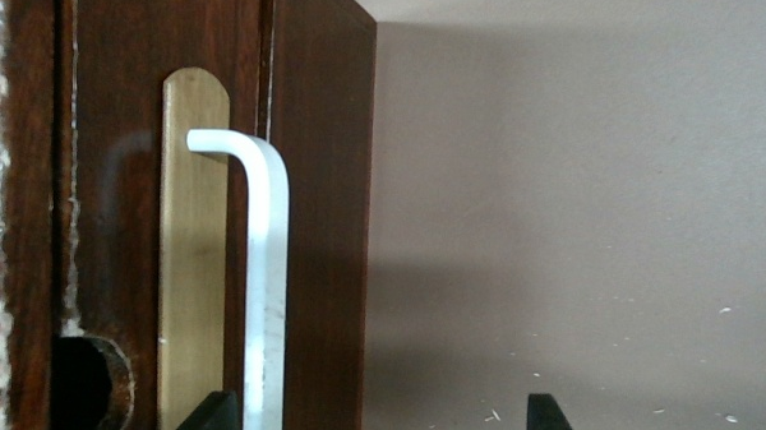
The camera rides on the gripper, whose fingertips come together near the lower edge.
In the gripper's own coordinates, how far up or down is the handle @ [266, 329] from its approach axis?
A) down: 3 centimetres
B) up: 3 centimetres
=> B
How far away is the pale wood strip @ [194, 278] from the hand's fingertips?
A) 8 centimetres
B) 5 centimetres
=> A
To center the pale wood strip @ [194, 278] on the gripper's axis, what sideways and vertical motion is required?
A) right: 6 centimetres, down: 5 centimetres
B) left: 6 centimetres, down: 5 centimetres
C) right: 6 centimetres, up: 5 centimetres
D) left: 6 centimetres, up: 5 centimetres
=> D
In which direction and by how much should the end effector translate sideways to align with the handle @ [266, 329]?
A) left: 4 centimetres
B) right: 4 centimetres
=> A
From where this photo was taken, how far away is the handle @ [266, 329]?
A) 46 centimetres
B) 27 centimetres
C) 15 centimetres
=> C
